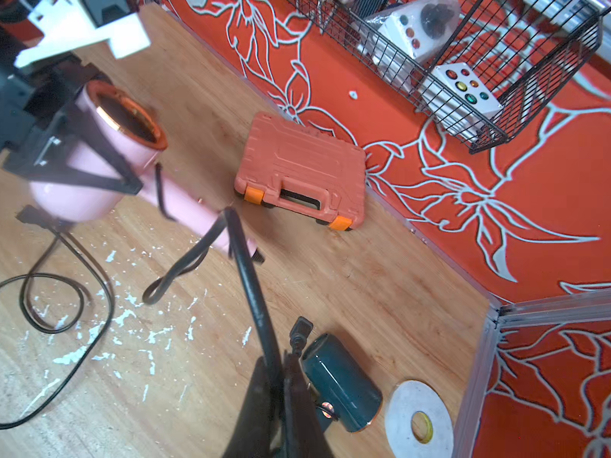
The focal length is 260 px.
> What's the actual width across the orange moulded case? In millimeters, please.
259 millimeters
> Could you tell me how far apart the orange moulded case at x=301, y=170 and the white tape roll at x=413, y=396 really are? In millimeters, please.
433 millimeters
